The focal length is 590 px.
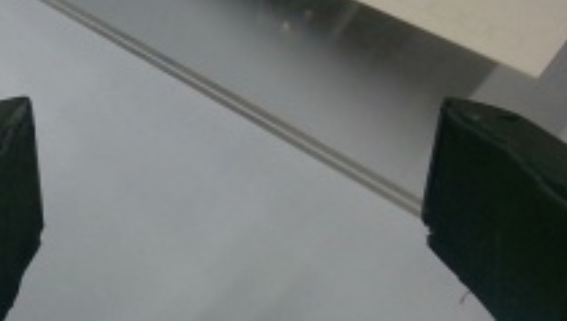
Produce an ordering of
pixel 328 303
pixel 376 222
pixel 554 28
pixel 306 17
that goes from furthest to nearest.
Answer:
pixel 554 28
pixel 306 17
pixel 376 222
pixel 328 303

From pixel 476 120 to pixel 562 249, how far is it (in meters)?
0.026

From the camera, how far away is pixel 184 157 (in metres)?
0.177

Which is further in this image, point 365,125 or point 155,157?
point 365,125

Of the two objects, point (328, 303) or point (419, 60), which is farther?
point (419, 60)

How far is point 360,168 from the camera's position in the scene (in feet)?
0.637

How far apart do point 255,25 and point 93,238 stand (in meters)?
0.113

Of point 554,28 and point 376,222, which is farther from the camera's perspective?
point 554,28

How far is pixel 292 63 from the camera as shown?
21.9 centimetres

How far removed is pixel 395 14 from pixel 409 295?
13.1 centimetres

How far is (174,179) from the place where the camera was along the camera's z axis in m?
0.171

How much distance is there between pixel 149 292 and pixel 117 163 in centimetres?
4.3

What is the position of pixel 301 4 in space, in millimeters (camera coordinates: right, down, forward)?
(6, -64, 245)

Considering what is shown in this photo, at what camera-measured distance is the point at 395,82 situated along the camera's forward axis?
0.227 m

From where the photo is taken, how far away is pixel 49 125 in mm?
171

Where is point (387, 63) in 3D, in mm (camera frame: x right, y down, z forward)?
(39, -37, 233)

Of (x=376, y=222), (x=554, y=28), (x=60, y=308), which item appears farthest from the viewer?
(x=554, y=28)

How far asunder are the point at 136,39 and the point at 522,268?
0.157 meters

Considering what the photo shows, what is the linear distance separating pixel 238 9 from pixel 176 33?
0.103ft

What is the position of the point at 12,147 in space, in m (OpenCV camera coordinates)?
(-0.041, -0.002, 0.084)

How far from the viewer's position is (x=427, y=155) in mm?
206

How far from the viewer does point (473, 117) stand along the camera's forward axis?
10.1cm

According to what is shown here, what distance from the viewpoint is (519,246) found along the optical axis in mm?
88
